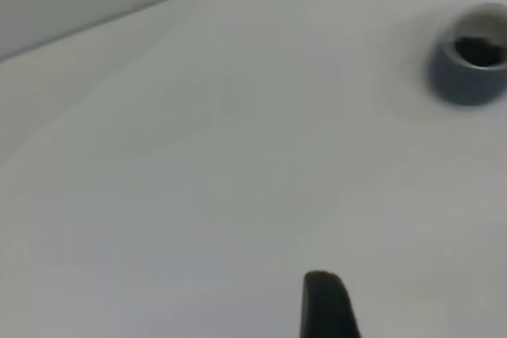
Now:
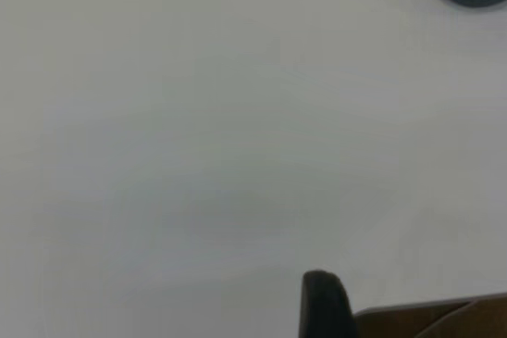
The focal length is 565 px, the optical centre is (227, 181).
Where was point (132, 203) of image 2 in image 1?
out of view
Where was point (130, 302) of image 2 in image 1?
out of view
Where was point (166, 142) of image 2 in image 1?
[228, 291]
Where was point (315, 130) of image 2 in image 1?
[350, 257]
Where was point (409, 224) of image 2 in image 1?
[447, 334]
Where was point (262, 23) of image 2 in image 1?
[283, 159]
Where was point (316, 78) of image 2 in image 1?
[341, 205]
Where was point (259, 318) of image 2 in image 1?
out of view
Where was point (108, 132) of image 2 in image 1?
[178, 291]
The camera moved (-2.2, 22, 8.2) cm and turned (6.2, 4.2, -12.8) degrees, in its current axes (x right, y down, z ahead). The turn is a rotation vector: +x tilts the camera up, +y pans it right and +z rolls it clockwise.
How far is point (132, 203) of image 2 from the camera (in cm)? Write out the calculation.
In image 1: out of view, so can't triangulate
Depth by eye ≈ 51.1 cm
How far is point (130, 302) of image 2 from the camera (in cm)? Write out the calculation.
In image 1: out of view, so can't triangulate
Depth by eye ≈ 47.3 cm
